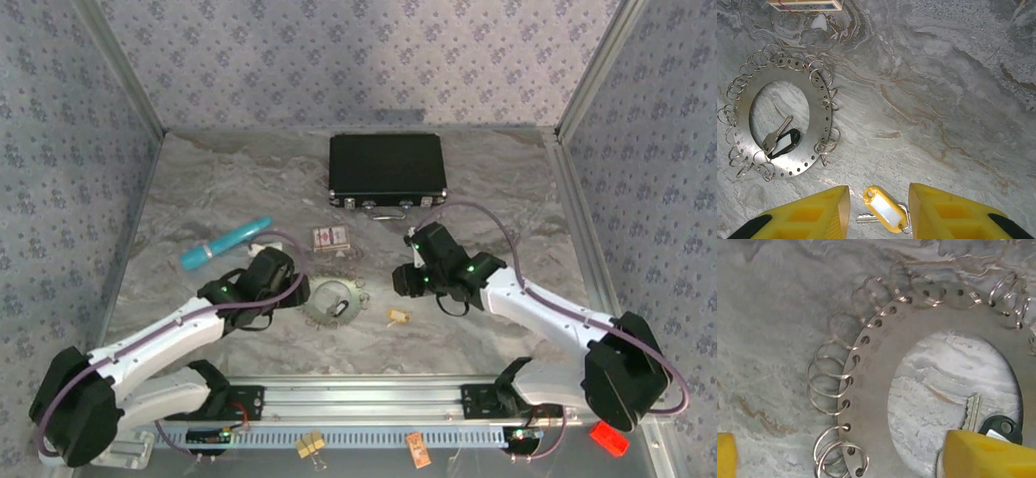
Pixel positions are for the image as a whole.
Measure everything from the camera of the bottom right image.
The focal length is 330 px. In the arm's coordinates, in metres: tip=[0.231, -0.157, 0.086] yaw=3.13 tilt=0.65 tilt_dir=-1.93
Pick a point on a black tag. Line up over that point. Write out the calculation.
Black tag: pixel (988, 425)
Going straight down, the gripper lands at: (800, 420)
Offset right in the picture ≈ 0.107 m
Offset up in the picture ≈ -0.007 m
Picture right, in the arm's axes = (cos(yaw), sin(yaw)) = (cos(3.13), sin(3.13)) = (-1.000, 0.012)
Picture up, in the arm's axes = (-sin(yaw), cos(yaw)) = (-0.012, -1.000)
Move = offset right · picture right + offset up · picture up = 0.107 · (-1.000, 0.012) + (-0.007) · (-0.012, -1.000) = (-0.107, 0.008) m
New position = tip + move = (0.231, -0.157) + (-0.107, 0.008) = (0.124, -0.149) m
Length of the move = √((-0.107)² + 0.008²) = 0.107 m
Lined up before the move (within 0.02 m)? 0.107 ≥ 0.02, so no
